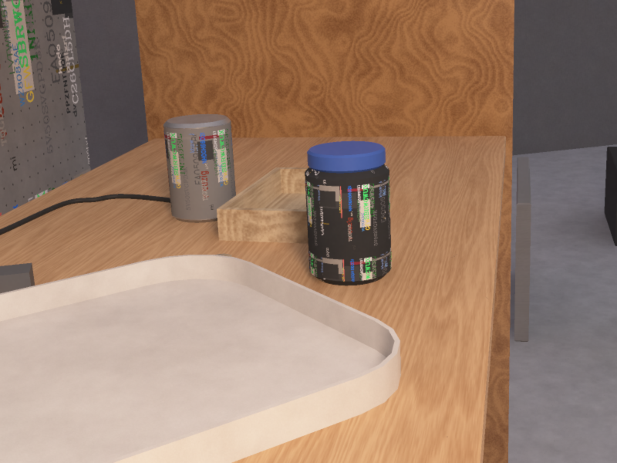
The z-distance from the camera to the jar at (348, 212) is 0.775 metres.
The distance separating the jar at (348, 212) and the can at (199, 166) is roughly 0.277 metres.
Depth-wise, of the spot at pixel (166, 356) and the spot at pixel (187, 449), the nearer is the spot at pixel (187, 449).
